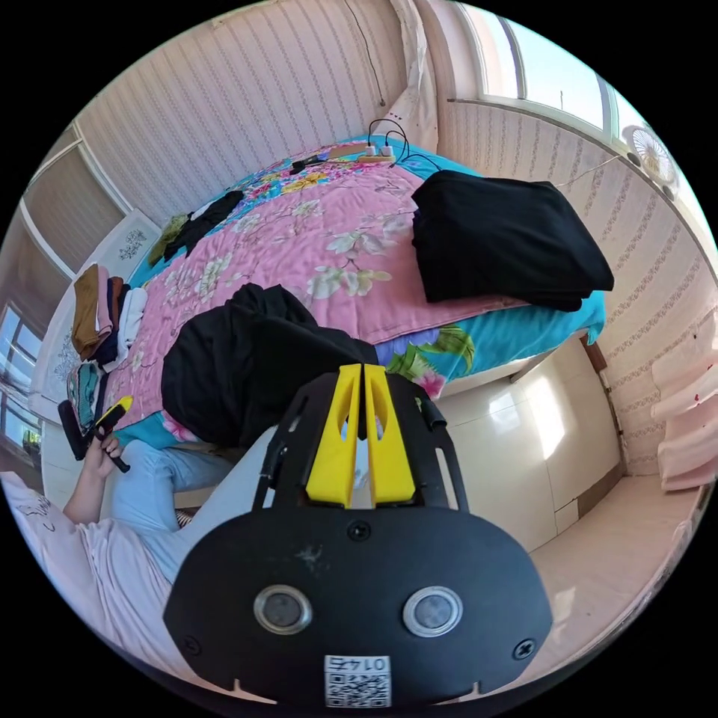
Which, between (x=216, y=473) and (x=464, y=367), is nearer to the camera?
(x=464, y=367)

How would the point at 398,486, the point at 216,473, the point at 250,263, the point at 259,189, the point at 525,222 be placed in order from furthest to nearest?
1. the point at 259,189
2. the point at 216,473
3. the point at 250,263
4. the point at 525,222
5. the point at 398,486

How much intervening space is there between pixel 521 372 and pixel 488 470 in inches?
17.80

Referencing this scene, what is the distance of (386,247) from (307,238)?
234mm

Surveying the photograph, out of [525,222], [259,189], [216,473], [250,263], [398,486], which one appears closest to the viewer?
[398,486]

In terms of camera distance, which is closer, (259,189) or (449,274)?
(449,274)

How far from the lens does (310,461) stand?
0.219 feet

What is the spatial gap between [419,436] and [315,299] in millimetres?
366

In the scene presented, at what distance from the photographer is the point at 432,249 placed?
0.284 meters

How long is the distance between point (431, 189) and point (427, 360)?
30.6 centimetres

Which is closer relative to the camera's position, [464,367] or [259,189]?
[464,367]

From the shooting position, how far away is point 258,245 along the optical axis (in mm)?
540

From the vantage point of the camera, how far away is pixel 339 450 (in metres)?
0.070

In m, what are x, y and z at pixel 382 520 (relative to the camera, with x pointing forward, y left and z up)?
(0.046, -0.006, -0.040)

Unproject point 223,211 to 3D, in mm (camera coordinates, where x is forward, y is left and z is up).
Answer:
(826, 759, 858)

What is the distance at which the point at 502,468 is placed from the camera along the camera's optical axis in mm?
696

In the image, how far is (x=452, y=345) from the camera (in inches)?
12.55

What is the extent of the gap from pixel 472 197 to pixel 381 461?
406 millimetres

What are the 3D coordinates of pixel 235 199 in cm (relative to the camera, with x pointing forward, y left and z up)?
(87.3, 73.1, 98.3)

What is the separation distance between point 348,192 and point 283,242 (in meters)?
0.304

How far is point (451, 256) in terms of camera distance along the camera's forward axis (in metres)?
0.270

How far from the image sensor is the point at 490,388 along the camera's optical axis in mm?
850

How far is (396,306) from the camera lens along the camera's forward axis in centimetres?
33.6
